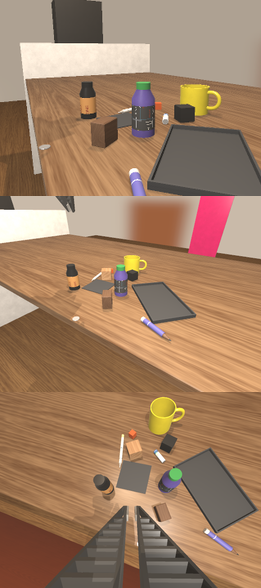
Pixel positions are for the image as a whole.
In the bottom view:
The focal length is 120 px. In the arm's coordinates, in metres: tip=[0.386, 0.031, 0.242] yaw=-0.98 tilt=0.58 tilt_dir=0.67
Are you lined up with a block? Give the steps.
Block: pixel (162, 512)
Where the gripper would land: (135, 515)
Error right in the picture ≈ 0.074 m
Error up in the picture ≈ 0.007 m
Picture right, in the arm's axes = (cos(yaw), sin(yaw)) = (cos(-0.98), sin(-0.98)) = (0.557, -0.830)
Picture up, in the arm's axes = (-sin(yaw), cos(yaw)) = (0.830, 0.557)
Move = error right × picture right + error up × picture up = 0.074 × (0.557, -0.830) + 0.007 × (0.830, 0.557) = (0.047, -0.058) m
Target = tip + move = (0.386, 0.031) + (0.047, -0.058) = (0.433, -0.027) m
Distance to move = √(0.047² + (-0.058)²) = 0.075 m
Lined up (within 0.02 m)? 0.075 ≥ 0.02, so no
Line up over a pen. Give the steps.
Pen: pixel (121, 450)
Where the gripper would land: (135, 515)
Error right in the picture ≈ -0.050 m
Error up in the picture ≈ 0.224 m
Picture right, in the arm's axes = (cos(yaw), sin(yaw)) = (cos(-0.98), sin(-0.98)) = (0.557, -0.830)
Picture up, in the arm's axes = (-sin(yaw), cos(yaw)) = (0.830, 0.557)
Move = error right × picture right + error up × picture up = -0.050 × (0.557, -0.830) + 0.224 × (0.830, 0.557) = (0.158, 0.166) m
Target = tip + move = (0.386, 0.031) + (0.158, 0.166) = (0.544, 0.197) m
Distance to move = √(0.158² + 0.166²) = 0.229 m
Already lined up (within 0.02 m)? 0.229 ≥ 0.02, so no
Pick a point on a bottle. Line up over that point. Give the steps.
Bottle: pixel (103, 484)
Where the gripper would land: (135, 515)
Error right in the picture ≈ -0.083 m
Error up in the picture ≈ 0.077 m
Picture right, in the arm's axes = (cos(yaw), sin(yaw)) = (cos(-0.98), sin(-0.98)) = (0.557, -0.830)
Picture up, in the arm's axes = (-sin(yaw), cos(yaw)) = (0.830, 0.557)
Move = error right × picture right + error up × picture up = -0.083 × (0.557, -0.830) + 0.077 × (0.830, 0.557) = (0.018, 0.112) m
Target = tip + move = (0.386, 0.031) + (0.018, 0.112) = (0.404, 0.143) m
Distance to move = √(0.018² + 0.112²) = 0.113 m
Already lined up (within 0.02 m)? 0.113 ≥ 0.02, so no
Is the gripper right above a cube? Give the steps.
Cube: pixel (168, 443)
Where the gripper would land: (135, 515)
Error right in the picture ≈ 0.106 m
Error up in the picture ≈ 0.228 m
Picture right, in the arm's axes = (cos(yaw), sin(yaw)) = (cos(-0.98), sin(-0.98)) = (0.557, -0.830)
Picture up, in the arm's axes = (-sin(yaw), cos(yaw)) = (0.830, 0.557)
Move = error right × picture right + error up × picture up = 0.106 × (0.557, -0.830) + 0.228 × (0.830, 0.557) = (0.248, 0.039) m
Target = tip + move = (0.386, 0.031) + (0.248, 0.039) = (0.634, 0.070) m
Distance to move = √(0.248² + 0.039²) = 0.251 m
Lined up (within 0.02 m)? 0.251 ≥ 0.02, so no
